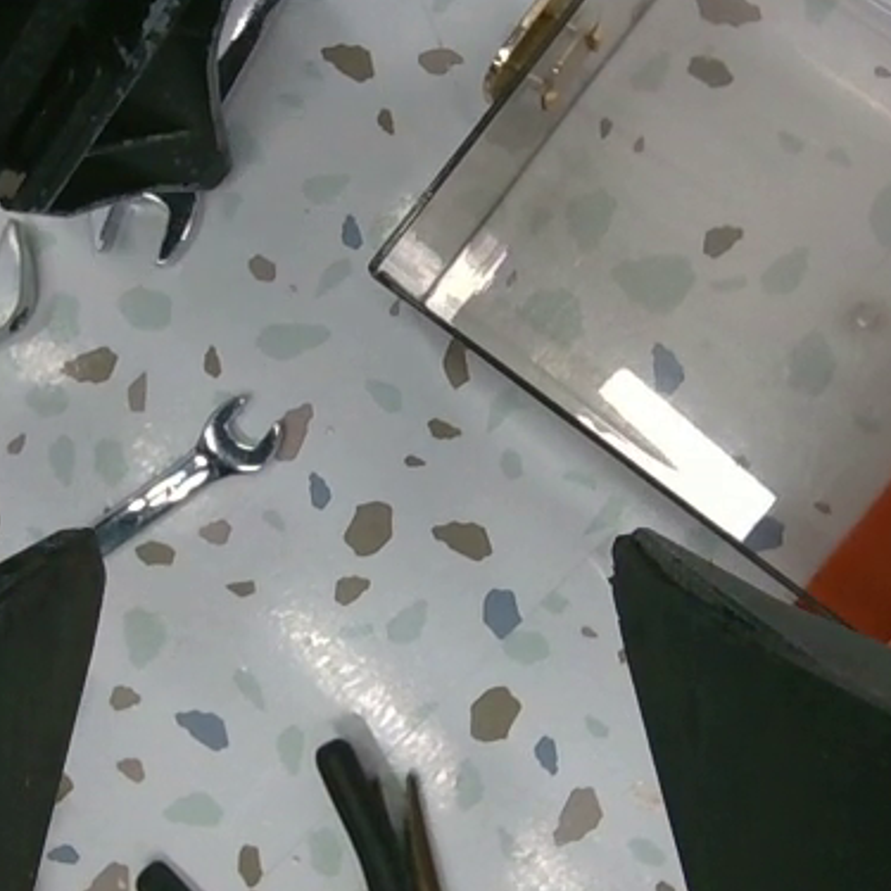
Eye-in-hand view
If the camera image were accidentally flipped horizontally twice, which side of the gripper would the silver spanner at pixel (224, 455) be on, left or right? left
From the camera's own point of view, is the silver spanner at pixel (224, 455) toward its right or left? left
